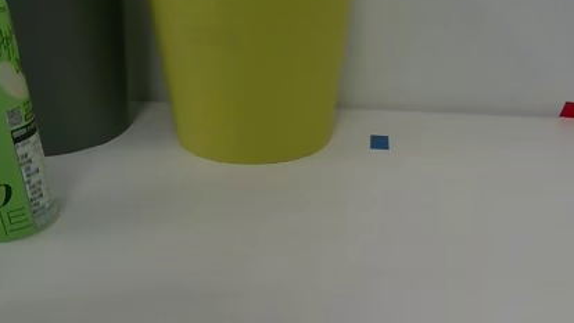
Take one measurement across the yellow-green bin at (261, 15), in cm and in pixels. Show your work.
True size ≈ 16.8 cm
Opposite edges: (152, 9), (346, 21)
Apparent size = √((346 − 152)² + (21 − 9)²) = 194 px
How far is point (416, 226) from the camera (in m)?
0.413
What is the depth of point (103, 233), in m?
0.393
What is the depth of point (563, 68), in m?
0.611
